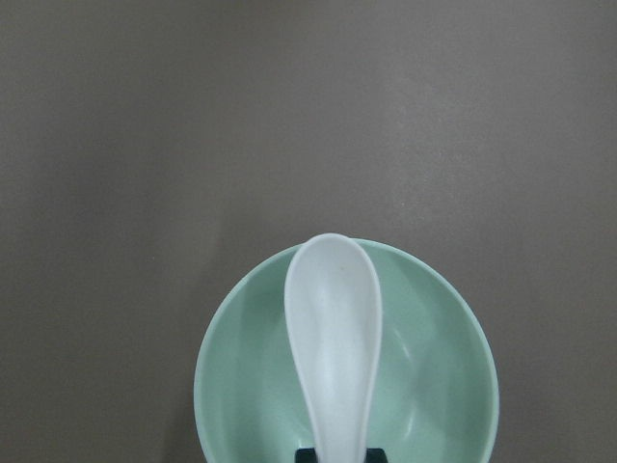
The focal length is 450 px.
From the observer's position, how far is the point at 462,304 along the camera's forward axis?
21.3cm

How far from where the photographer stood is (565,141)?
1.041 feet

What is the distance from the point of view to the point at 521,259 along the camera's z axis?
0.28 metres

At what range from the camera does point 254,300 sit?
0.729 ft

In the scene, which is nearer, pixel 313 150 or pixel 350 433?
pixel 350 433

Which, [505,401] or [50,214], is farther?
[50,214]

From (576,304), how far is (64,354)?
302mm

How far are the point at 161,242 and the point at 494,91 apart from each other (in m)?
0.26

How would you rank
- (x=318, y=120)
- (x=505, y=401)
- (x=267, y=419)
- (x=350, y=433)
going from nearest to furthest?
(x=350, y=433) < (x=267, y=419) < (x=505, y=401) < (x=318, y=120)

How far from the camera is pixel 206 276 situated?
0.889 ft

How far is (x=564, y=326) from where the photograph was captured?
26.8 centimetres

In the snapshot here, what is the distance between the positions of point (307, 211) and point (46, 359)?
17.3cm

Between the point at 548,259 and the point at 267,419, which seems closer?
the point at 267,419

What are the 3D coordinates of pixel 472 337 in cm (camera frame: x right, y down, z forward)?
(7.7, 4.8, 21.1)

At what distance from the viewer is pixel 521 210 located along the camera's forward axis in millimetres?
296

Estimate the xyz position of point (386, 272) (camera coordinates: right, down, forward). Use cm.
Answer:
(3.9, 2.0, 22.9)

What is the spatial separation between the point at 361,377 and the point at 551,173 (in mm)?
227

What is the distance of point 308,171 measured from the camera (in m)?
0.30

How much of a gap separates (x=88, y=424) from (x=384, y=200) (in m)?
0.21

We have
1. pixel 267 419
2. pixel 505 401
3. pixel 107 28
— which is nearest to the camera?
pixel 267 419

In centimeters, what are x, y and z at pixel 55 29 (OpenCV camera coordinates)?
(-19.2, -15.5, 33.8)

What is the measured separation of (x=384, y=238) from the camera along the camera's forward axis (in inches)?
11.19

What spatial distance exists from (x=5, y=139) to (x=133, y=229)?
0.12 m
